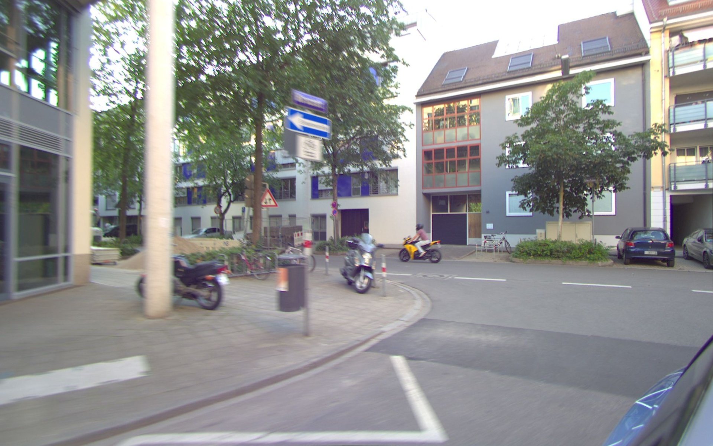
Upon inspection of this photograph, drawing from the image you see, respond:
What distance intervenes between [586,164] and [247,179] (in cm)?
1386

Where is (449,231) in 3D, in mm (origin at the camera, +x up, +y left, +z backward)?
(-897, -7129, -26845)

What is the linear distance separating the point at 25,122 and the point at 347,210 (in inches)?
928

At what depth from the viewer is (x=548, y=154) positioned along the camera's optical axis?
14578 mm

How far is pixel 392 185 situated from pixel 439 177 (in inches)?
144

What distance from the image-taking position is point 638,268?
13.2m

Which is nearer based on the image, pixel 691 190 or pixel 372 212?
pixel 691 190

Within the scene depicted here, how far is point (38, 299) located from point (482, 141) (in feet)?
75.7

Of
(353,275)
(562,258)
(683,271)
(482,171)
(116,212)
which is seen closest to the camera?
(353,275)

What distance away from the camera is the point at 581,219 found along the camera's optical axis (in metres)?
18.2

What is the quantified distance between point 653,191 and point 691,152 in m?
3.36

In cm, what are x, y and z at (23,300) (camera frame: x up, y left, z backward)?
(-142, 595, -667)

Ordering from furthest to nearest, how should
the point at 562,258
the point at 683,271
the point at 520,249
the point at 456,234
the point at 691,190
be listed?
the point at 456,234 > the point at 691,190 > the point at 520,249 > the point at 562,258 > the point at 683,271

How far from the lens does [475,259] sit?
1758cm

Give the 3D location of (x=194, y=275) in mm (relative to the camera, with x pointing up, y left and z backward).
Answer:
(-983, 2820, -6599)

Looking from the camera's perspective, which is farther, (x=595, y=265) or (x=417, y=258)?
(x=417, y=258)

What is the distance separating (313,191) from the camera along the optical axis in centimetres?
3092

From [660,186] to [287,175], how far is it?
2531 centimetres

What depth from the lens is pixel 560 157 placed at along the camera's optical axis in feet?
49.1

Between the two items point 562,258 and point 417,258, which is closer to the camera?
point 562,258

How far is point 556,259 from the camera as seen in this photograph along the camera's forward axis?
1583 cm

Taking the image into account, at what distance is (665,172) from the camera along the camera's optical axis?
753 inches

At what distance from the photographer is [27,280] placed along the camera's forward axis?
919 centimetres
